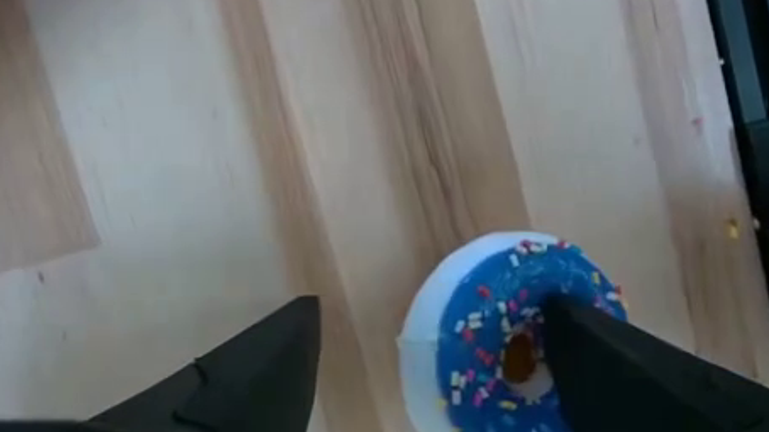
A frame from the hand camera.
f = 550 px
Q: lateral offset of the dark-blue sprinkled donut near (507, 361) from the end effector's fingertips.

It's 11 mm to the right.

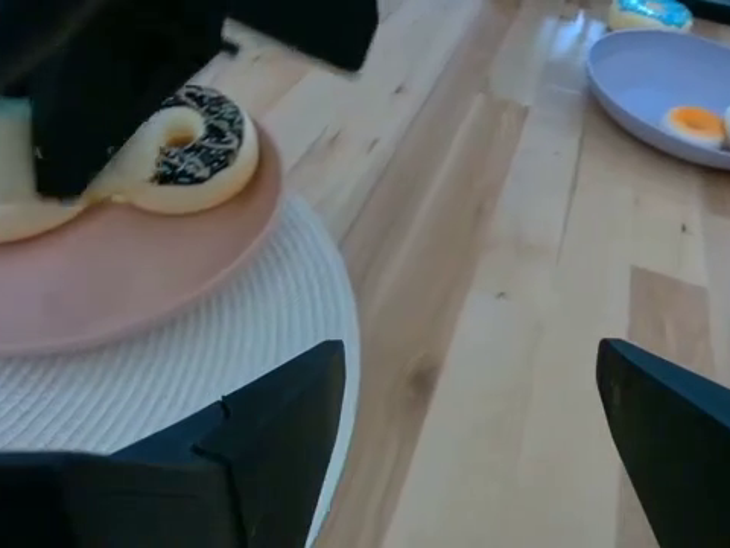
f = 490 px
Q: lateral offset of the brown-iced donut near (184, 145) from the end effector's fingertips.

It's 140 mm to the left.

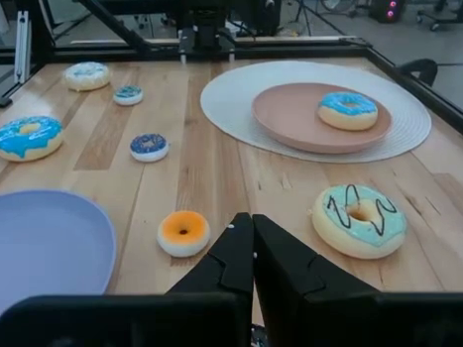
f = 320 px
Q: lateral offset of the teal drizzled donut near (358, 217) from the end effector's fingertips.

It's 121 mm to the right.

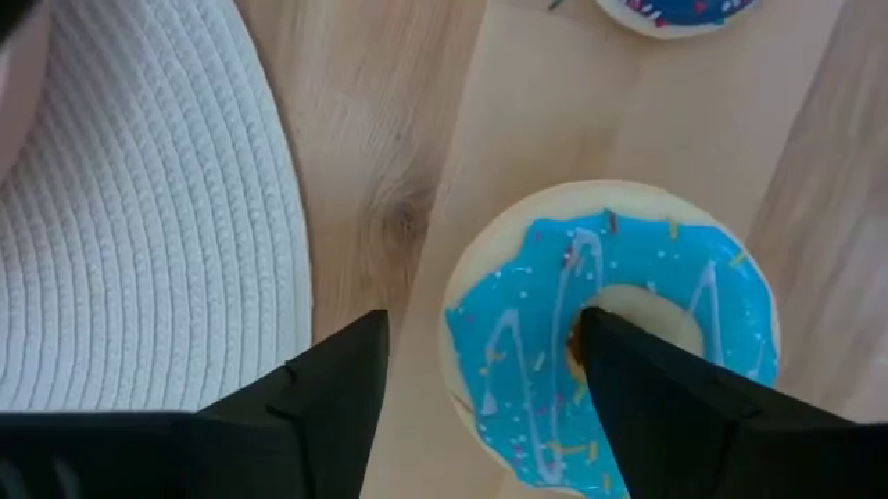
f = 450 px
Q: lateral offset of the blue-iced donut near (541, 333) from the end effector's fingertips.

It's 12 mm to the right.

